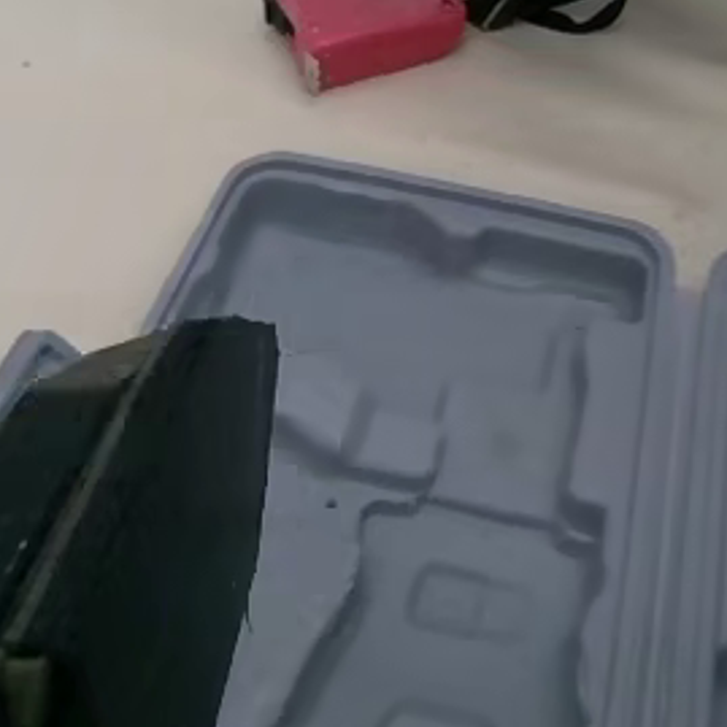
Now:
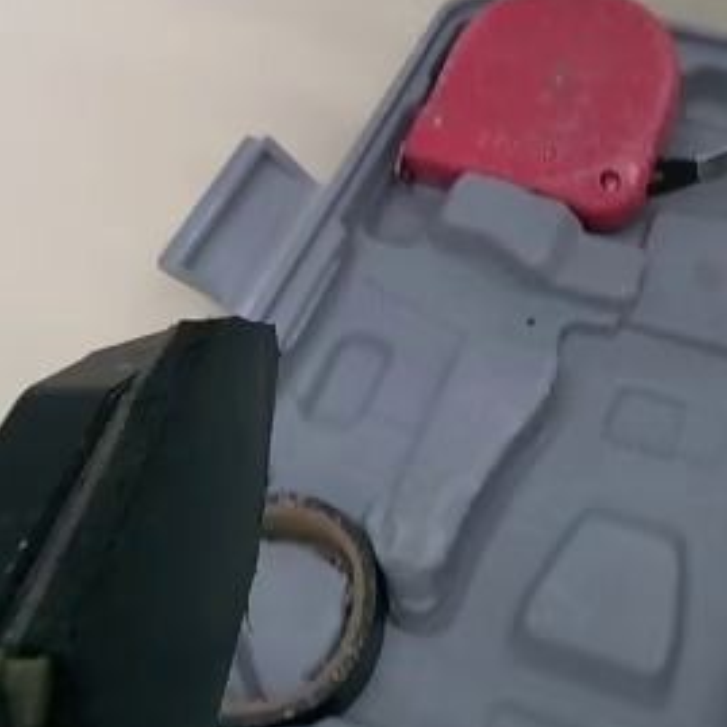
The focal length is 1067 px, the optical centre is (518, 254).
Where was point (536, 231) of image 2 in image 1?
[332, 410]
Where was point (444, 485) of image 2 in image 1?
[248, 697]
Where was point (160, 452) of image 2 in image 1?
on the gripper
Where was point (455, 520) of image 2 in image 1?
out of view
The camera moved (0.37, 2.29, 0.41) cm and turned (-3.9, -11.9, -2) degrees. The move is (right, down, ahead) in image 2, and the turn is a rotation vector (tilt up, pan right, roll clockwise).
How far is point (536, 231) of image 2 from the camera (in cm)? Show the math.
In image 1: (332, 410)
Lens distortion: small
With the camera's turn undone = (332, 410) rotated by (3.9, 11.9, 2) degrees = (552, 332)
Shift in y = 332 - 231 = 101 px
Pixels from centre = 332 - 254 = 78 px
Depth = (focal length * move down - pixels from centre * move ahead) / shift = (1067 * 2.29 - 78 * 0.41) / 101 = (2443.43 - 31.98) / 101 = 2411.45 / 101 = 23.9 cm
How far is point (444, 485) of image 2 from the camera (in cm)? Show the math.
In image 1: (248, 697)
Lens distortion: small
With the camera's turn undone = (248, 697) rotated by (3.9, 11.9, 2) degrees = (466, 597)
Shift in y = 597 - 485 = 112 px
Pixels from centre = 597 - 254 = 343 px
Depth = (focal length * move down - pixels from centre * move ahead) / shift = (1067 * 2.29 - 343 * 0.41) / 112 = (2443.43 - 140.63) / 112 = 2302.8 / 112 = 20.6 cm
